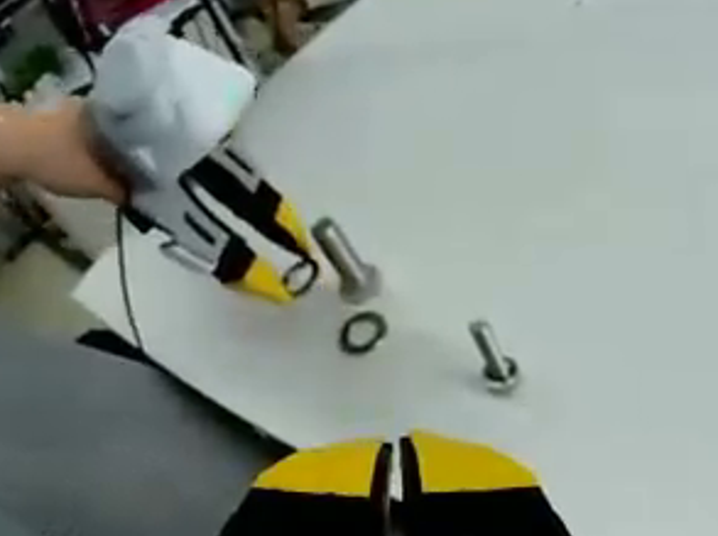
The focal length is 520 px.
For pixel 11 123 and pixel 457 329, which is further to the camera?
pixel 457 329

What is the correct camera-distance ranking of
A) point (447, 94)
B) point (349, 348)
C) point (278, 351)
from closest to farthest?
point (349, 348), point (278, 351), point (447, 94)

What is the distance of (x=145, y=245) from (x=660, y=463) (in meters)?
0.584

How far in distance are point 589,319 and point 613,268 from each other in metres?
0.041

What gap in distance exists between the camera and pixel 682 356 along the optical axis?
243 mm

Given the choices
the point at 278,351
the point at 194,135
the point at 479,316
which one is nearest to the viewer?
the point at 194,135

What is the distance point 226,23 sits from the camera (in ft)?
7.707

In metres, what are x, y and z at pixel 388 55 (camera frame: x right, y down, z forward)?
(0.041, -0.295, 0.676)

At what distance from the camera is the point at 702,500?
190 millimetres

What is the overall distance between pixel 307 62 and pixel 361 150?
35.5 cm

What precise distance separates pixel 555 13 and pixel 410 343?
481mm

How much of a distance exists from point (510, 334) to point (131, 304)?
409mm

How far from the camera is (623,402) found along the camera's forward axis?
9.66 inches

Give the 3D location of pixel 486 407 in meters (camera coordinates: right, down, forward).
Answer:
(0.072, 0.081, 0.284)

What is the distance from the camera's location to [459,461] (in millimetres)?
101

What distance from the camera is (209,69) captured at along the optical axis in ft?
0.777

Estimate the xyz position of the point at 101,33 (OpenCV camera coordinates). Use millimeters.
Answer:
(-516, -450, 858)

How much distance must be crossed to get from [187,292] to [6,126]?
277 mm

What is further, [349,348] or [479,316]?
[349,348]

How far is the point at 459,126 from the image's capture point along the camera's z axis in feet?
1.589

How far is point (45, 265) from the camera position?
9.368 feet

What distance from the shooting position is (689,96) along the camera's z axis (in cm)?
36.3

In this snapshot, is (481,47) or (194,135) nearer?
(194,135)
